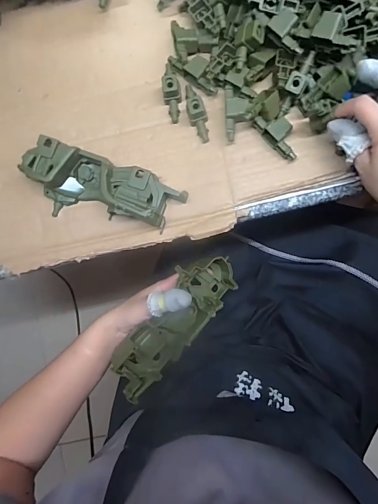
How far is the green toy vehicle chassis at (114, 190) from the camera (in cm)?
35.7
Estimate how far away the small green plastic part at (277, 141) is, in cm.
35.0
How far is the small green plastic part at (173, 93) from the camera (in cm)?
36.3
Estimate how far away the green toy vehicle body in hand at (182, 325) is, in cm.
38.6
